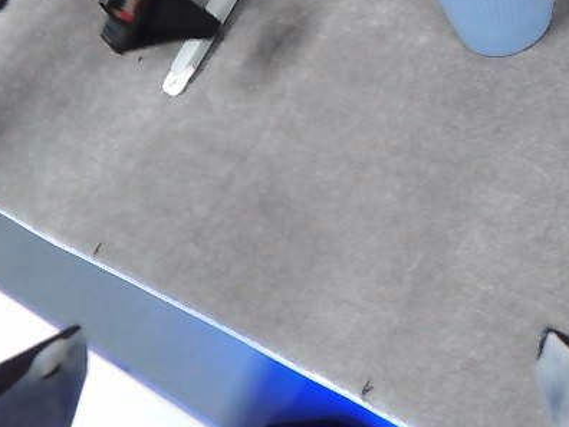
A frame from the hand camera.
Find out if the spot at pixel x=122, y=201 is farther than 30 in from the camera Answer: No
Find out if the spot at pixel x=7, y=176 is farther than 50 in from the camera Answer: No
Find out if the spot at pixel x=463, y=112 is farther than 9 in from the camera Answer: Yes
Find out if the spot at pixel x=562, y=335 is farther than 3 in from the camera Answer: Yes
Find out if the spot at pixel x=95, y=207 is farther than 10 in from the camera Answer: Yes
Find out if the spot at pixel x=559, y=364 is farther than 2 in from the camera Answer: Yes
